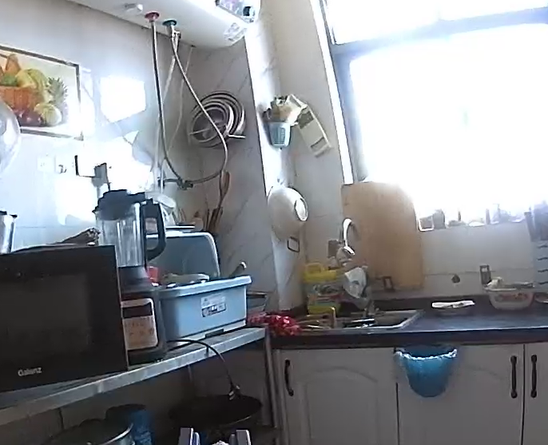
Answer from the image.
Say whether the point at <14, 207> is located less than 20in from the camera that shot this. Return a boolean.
false
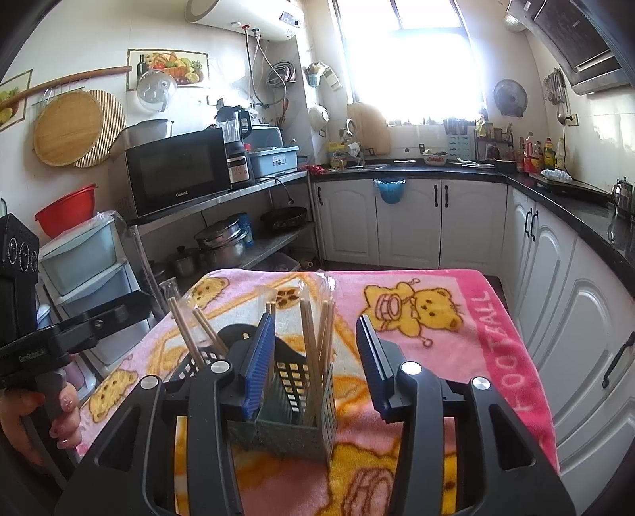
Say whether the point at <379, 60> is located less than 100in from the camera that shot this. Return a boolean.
true
